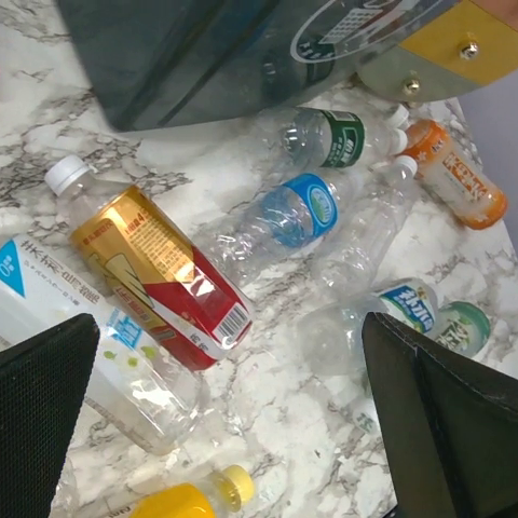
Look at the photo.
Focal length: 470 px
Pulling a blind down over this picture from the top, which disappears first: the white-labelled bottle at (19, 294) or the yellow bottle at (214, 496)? The white-labelled bottle.
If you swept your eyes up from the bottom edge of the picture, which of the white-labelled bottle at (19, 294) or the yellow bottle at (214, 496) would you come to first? The yellow bottle.
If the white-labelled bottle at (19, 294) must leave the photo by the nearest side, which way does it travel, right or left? Left.
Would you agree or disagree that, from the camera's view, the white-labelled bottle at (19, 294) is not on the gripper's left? Disagree.
